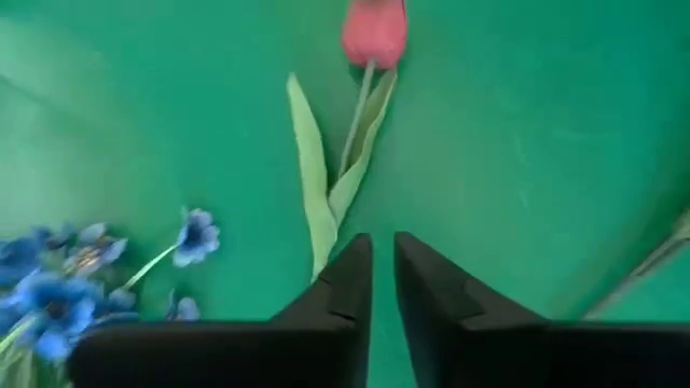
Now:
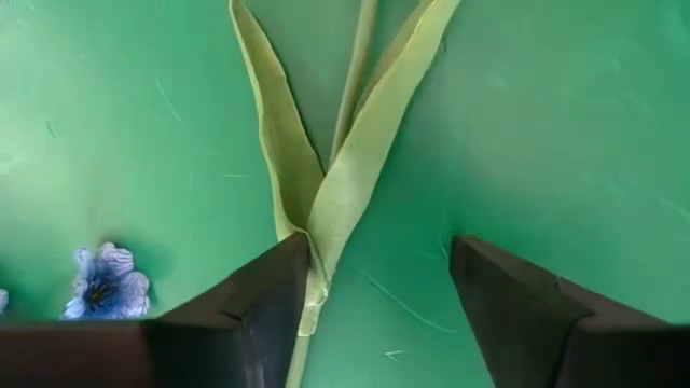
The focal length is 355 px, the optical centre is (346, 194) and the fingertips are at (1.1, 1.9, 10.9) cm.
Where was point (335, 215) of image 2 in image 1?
[337, 207]
